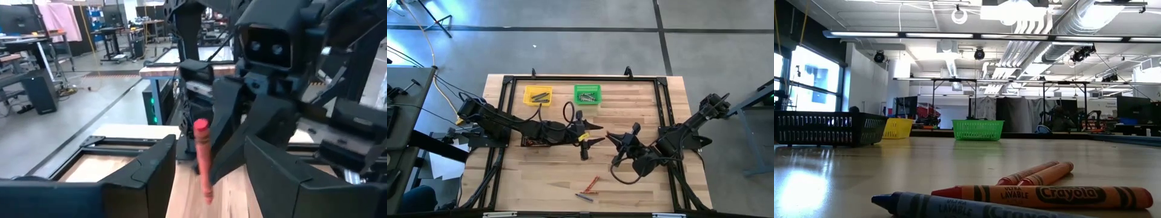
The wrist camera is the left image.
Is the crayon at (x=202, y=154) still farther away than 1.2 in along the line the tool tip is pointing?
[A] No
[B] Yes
A
